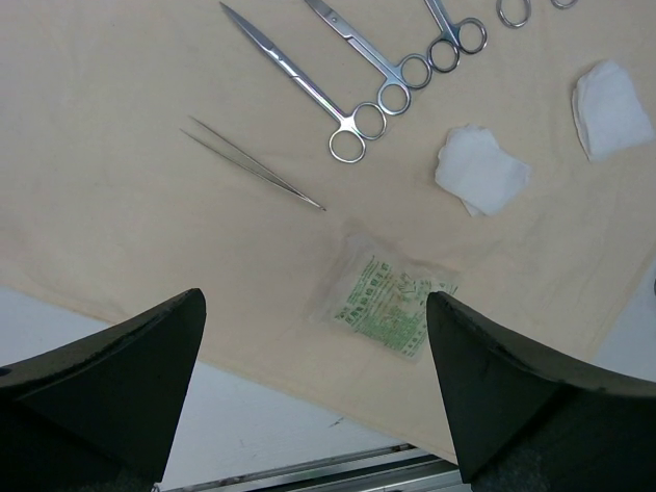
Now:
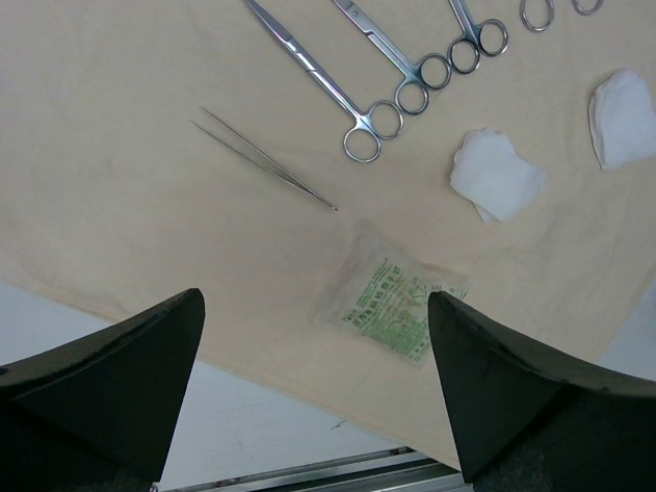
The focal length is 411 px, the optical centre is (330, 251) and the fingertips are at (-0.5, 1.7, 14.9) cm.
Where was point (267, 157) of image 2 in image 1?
[255, 162]
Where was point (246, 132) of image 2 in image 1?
[235, 139]
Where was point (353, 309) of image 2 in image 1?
[345, 306]
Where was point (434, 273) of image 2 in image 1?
[423, 268]
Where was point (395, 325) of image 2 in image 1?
[386, 321]
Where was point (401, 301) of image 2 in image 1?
[391, 297]
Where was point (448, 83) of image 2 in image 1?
[429, 82]
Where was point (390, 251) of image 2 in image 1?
[377, 248]
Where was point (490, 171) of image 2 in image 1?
[474, 166]
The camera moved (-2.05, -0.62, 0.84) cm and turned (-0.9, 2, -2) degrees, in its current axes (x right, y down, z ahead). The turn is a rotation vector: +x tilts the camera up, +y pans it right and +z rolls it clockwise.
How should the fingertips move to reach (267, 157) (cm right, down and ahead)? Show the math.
In image 1: (255, 162)
Lens distortion: small
With the camera's turn undone = (255, 162) rotated by (0.9, -2, 2) degrees = (243, 152)
Parallax in x = 243 - 267 = -24 px
Pixels from centre = 243 - 330 = -87 px
Depth = (focal length · move right - pixels from centre · move ahead) / parallax = (411 · (-2.05) - (-87) · 0.84) / (-24) = (-842.55 - (-73.08)) / (-24) = -769.47 / (-24) = 32.1 cm
Right of the camera = (x - centre x) · depth / focal length = (267 - 330) · 32.1 / 411 = -4.9 cm
Down from the camera = (y - centre y) · depth / focal length = (157 - 251) · 32.1 / 411 = -7.3 cm
Offset = (right, down, depth) - fingertips = (-4.9, -7.3, 32.1) - (-0.5, 1.7, 14.9) = (-4.4, -9.0, 17.2) cm
If I closed now, would that point be between the fingertips? no
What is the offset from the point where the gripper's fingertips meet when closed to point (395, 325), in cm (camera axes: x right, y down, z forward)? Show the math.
In image 1: (386, 321)
Lens distortion: small
With the camera's turn undone = (386, 321) rotated by (0.9, -2, 2) degrees = (369, 316)
Parallax in x = 369 - 395 = -26 px
Pixels from centre = 369 - 330 = 39 px
Depth = (focal length · move right - pixels from centre · move ahead) / parallax = (411 · (-2.05) - 39 · 0.84) / (-26) = (-842.55 - 32.76) / (-26) = -875.31 / (-26) = 33.7 cm
Right of the camera = (x - centre x) · depth / focal length = (395 - 330) · 33.7 / 411 = 5.3 cm
Down from the camera = (y - centre y) · depth / focal length = (325 - 251) · 33.7 / 411 = 6.1 cm
Offset = (right, down, depth) - fingertips = (5.3, 6.1, 33.7) - (-0.5, 1.7, 14.9) = (5.8, 4.4, 18.8) cm
If I closed now, would that point be between the fingertips? no
